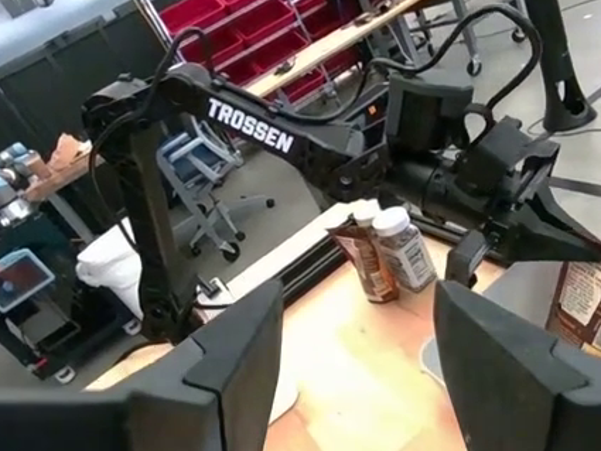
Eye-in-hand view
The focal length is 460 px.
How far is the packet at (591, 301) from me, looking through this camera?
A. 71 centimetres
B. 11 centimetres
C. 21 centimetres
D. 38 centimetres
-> D
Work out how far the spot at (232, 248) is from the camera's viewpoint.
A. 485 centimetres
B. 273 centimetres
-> B
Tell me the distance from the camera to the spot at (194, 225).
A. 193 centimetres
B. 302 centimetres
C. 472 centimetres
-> B
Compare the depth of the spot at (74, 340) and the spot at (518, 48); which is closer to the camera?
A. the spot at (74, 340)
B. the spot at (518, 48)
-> A
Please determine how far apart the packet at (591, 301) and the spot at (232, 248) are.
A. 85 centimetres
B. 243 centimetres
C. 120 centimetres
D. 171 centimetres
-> B
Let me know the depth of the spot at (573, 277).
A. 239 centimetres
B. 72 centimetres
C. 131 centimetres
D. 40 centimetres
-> D
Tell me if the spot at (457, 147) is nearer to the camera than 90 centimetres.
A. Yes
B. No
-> A
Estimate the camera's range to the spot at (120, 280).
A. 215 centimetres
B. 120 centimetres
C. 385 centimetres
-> A
